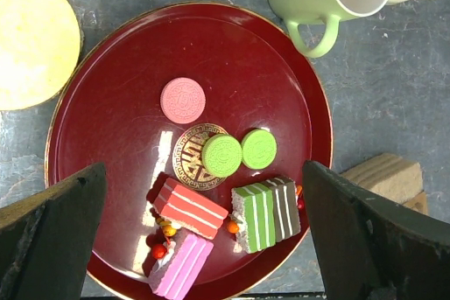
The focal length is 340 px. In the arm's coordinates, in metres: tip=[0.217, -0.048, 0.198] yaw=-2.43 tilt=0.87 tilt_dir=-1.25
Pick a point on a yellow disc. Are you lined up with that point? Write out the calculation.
Yellow disc: pixel (1, 29)
Going straight down, the gripper lands at: (122, 130)
Gap right in the image ≈ -0.090 m
Gap up in the image ≈ 0.079 m
Image right, in the arm's axes = (cos(yaw), sin(yaw)) = (cos(-2.43), sin(-2.43)) = (-0.757, -0.653)
Image up, in the arm's axes = (-sin(yaw), cos(yaw)) = (0.653, -0.757)
Move = gap right × image right + gap up × image up = -0.090 × (-0.757, -0.653) + 0.079 × (0.653, -0.757) = (0.120, -0.001) m
Goal = tip + move = (0.217, -0.048) + (0.120, -0.001) = (0.337, -0.049) m
Length of the move = √(0.120² + (-0.001)²) = 0.120 m
Lined up (within 0.02 m)? 0.120 ≥ 0.02, so no
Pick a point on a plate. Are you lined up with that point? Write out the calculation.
Plate: pixel (259, 84)
Going straight down, the gripper lands at: (122, 130)
Gap right in the image ≈ 0.148 m
Gap up in the image ≈ 0.045 m
Image right, in the arm's axes = (cos(yaw), sin(yaw)) = (cos(-2.43), sin(-2.43)) = (-0.757, -0.653)
Image up, in the arm's axes = (-sin(yaw), cos(yaw)) = (0.653, -0.757)
Move = gap right × image right + gap up × image up = 0.148 × (-0.757, -0.653) + 0.045 × (0.653, -0.757) = (-0.083, -0.131) m
Goal = tip + move = (0.217, -0.048) + (-0.083, -0.131) = (0.134, -0.179) m
Length of the move = √((-0.083)² + (-0.131)²) = 0.155 m
Lined up (within 0.02 m)? 0.155 ≥ 0.02, so no
